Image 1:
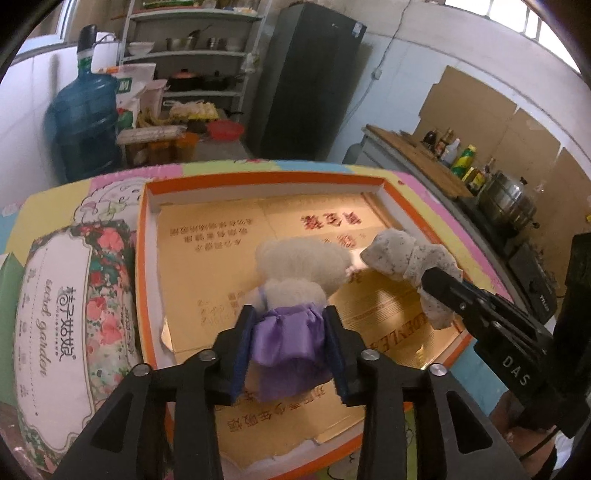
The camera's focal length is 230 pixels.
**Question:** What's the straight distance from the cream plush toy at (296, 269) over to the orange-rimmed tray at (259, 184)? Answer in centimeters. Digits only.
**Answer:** 11.8

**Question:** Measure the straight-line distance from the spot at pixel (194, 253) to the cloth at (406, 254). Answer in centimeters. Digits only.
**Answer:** 16.4

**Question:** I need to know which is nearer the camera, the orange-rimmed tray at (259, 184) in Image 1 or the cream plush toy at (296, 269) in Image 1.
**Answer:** cream plush toy

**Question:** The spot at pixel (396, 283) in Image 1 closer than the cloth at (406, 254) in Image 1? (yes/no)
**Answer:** no

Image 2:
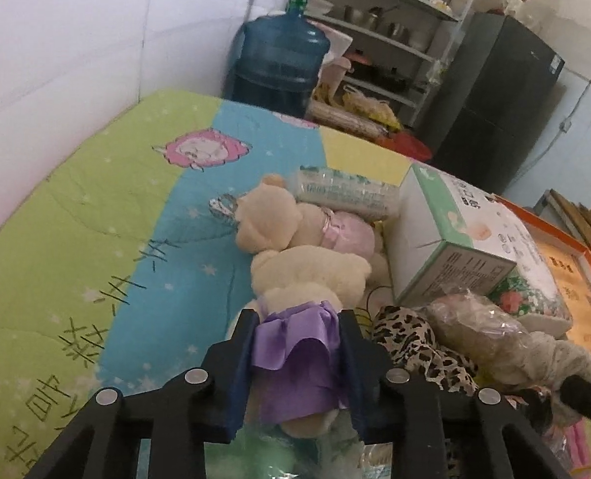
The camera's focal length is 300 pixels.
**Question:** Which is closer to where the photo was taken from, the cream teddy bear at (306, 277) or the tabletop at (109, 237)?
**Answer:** cream teddy bear

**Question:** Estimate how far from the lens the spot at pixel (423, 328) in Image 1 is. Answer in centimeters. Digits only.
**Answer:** 17.6

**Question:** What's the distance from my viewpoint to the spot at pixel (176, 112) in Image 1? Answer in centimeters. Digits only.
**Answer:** 91.2

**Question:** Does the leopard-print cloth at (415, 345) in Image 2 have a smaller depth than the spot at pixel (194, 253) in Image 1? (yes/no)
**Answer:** yes

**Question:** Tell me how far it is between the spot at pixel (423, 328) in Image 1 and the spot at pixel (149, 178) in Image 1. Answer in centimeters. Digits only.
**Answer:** 32.3

